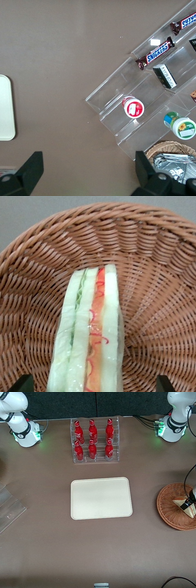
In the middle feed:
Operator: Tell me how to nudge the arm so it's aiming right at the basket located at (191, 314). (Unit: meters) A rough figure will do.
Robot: Right by 0.10 metres and up by 0.04 metres.
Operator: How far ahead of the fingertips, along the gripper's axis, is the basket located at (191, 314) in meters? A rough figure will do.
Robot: 0.08 metres.
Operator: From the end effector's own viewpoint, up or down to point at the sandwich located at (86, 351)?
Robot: Up.
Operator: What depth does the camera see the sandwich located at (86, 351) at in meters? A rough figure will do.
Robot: 0.15 metres.
